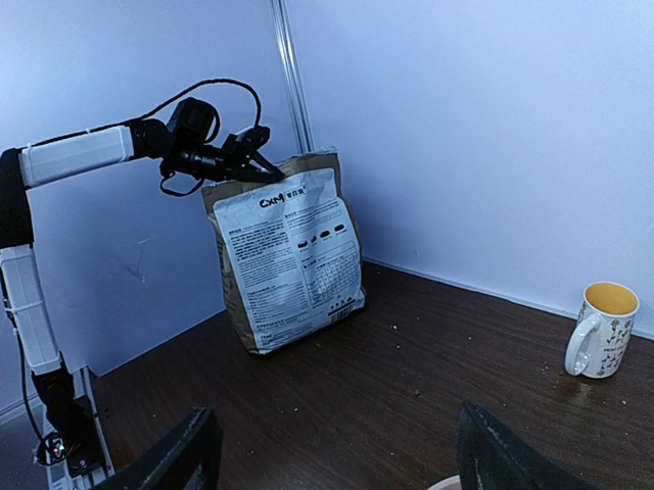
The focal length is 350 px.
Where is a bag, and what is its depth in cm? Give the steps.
Location: (289, 242)
Endpoints: (268, 185), (310, 332)
Apparent size = sqrt((310 - 268)^2 + (332 - 185)^2) = 153 px
Real size: about 26.7 cm
Distance = focal length * real size / apparent size = 350 * 26.7 / 153 = 61.1 cm
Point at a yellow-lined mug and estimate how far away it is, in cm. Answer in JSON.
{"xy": [600, 337], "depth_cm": 35.1}
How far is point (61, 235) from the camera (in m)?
0.56
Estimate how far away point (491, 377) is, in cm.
45.0
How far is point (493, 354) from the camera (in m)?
0.49
